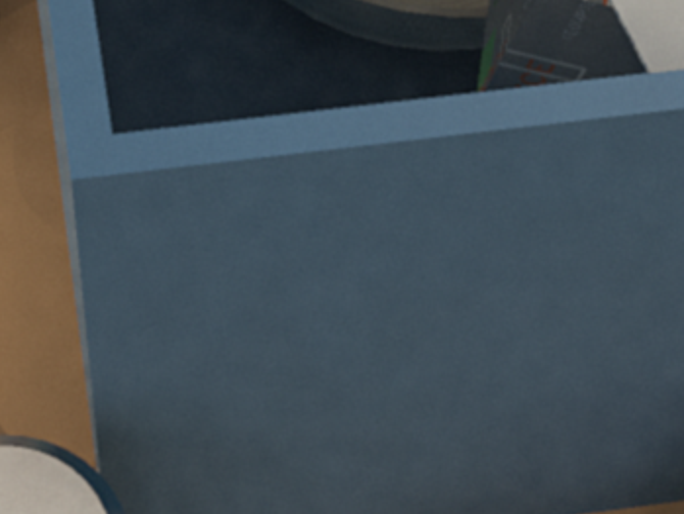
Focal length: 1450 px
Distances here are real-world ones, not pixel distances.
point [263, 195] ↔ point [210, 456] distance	12 cm
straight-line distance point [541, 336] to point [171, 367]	8 cm
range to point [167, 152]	22 cm
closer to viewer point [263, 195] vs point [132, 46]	point [263, 195]
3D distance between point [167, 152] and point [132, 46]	28 cm
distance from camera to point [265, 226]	24 cm
